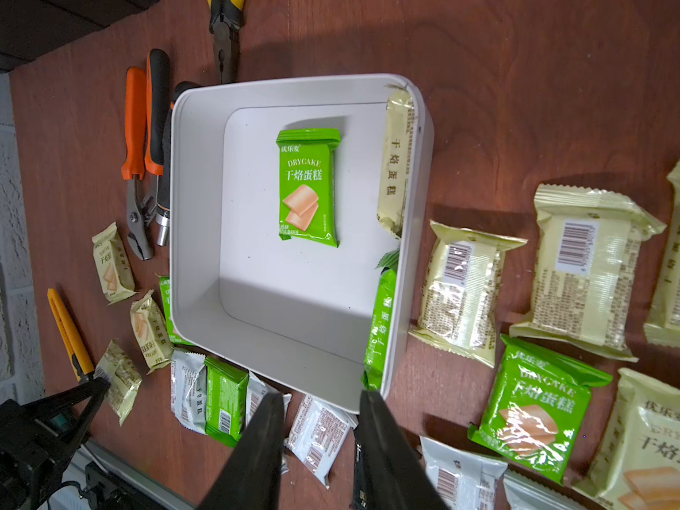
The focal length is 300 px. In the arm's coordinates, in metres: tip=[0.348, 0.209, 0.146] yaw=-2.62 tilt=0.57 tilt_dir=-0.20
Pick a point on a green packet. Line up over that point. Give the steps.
Green packet: pixel (308, 187)
Going straight down, the gripper lands at: (392, 324)
Offset right in the picture: about -0.076 m
Offset up in the picture: about 0.077 m
Picture right, in the arm's axes = (cos(yaw), sin(yaw)) = (cos(-2.62), sin(-2.62)) = (-0.867, -0.498)
Picture up, in the arm's axes = (-sin(yaw), cos(yaw)) = (0.498, -0.867)
Move = offset right * picture right + offset up * picture up = -0.076 * (-0.867, -0.498) + 0.077 * (0.498, -0.867) = (0.104, -0.029) m
New position = tip + move = (0.348, 0.209) + (0.104, -0.029) = (0.452, 0.180) m
Length of the move = sqrt(0.104^2 + (-0.029)^2) = 0.108 m
Lined up before the move (within 0.02 m)? 0.108 >= 0.02, so no
